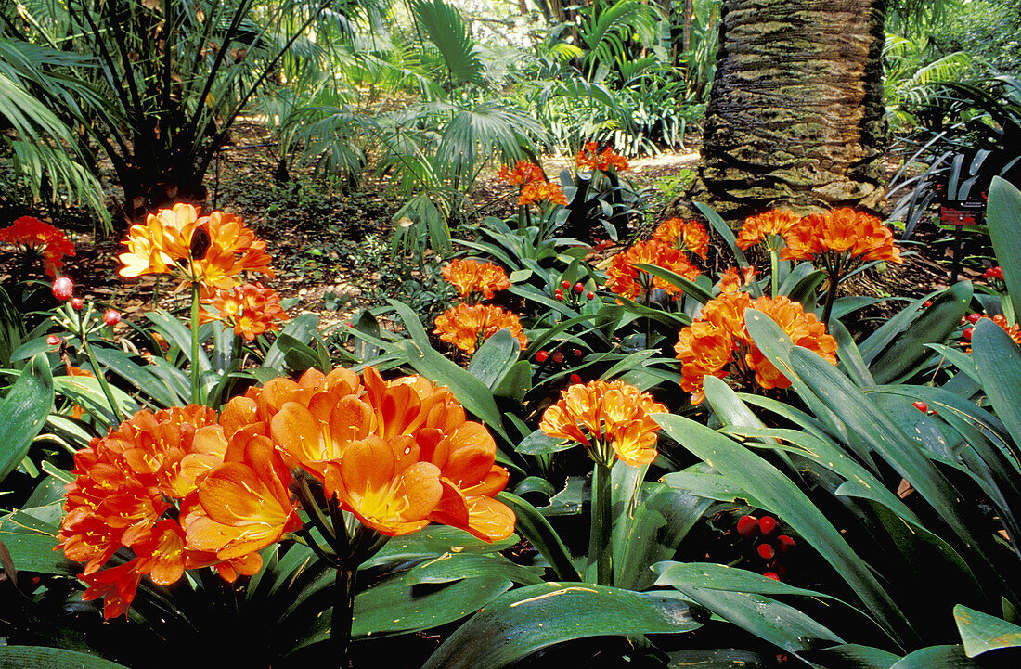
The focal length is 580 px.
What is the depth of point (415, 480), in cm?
36.0
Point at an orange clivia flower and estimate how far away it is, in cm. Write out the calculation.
Position in the image: (136, 499)
Endpoints: (85, 598), (190, 405)
Span in the image = sqrt((190 - 85)**2 + (598 - 405)**2) = 220 px
Physical span ~ 16.5 cm
Distance = focal length * physical span / span in the image = 580 * 16.5 / 220 = 43.5 cm
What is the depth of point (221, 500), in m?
0.358
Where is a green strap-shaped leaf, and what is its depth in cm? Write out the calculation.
Position in the image: (788, 509)
Endpoints: (657, 414), (912, 632)
Span in the image = sqrt((912 - 657)**2 + (632 - 414)**2) = 335 px
Physical span ~ 31.3 cm
Distance = focal length * physical span / span in the image = 580 * 31.3 / 335 = 54.2 cm
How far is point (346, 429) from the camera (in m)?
0.382
